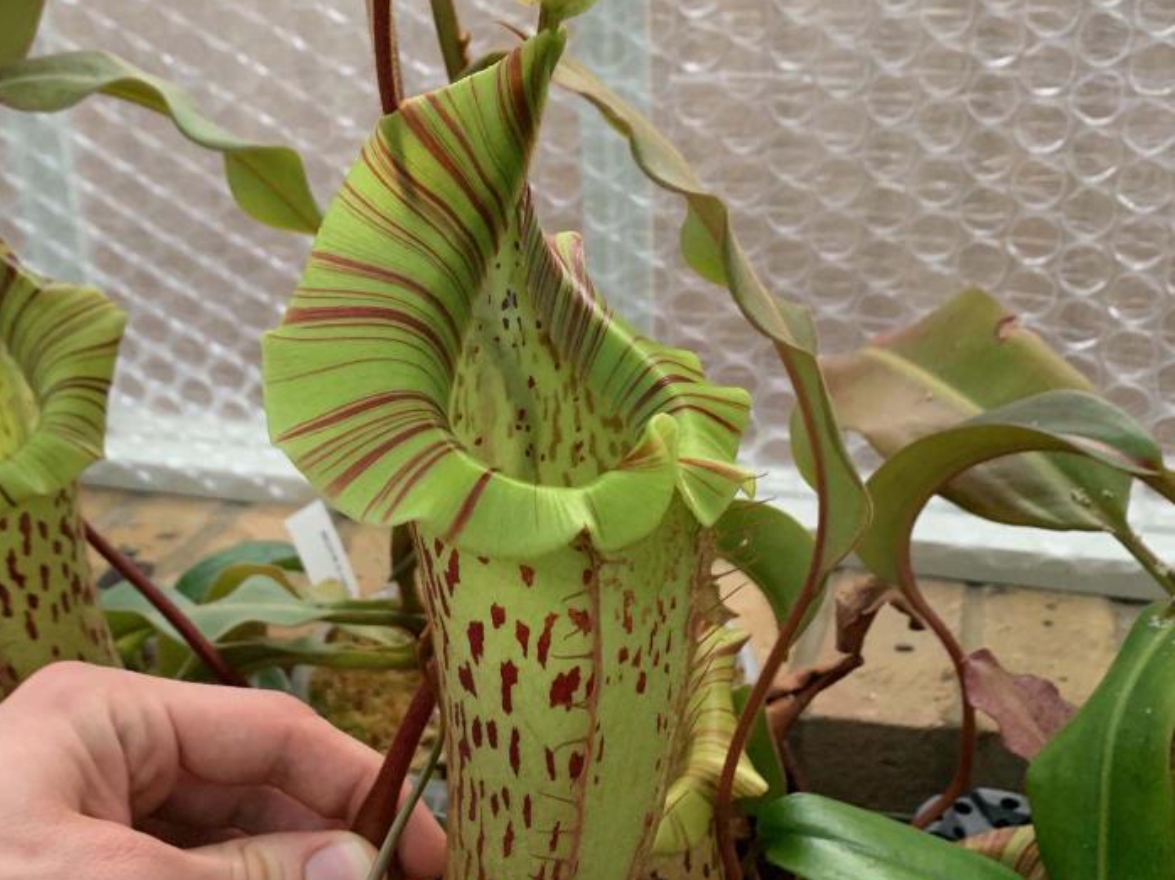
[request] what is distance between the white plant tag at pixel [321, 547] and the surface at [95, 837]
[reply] Roughly 244 millimetres.
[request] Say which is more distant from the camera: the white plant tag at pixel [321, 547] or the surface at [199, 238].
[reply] The surface at [199, 238].
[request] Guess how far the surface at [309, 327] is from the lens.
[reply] Roughly 355 millimetres.
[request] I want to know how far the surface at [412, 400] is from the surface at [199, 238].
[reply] Roughly 483 millimetres.
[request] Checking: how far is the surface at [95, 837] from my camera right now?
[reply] Roughly 400 millimetres.
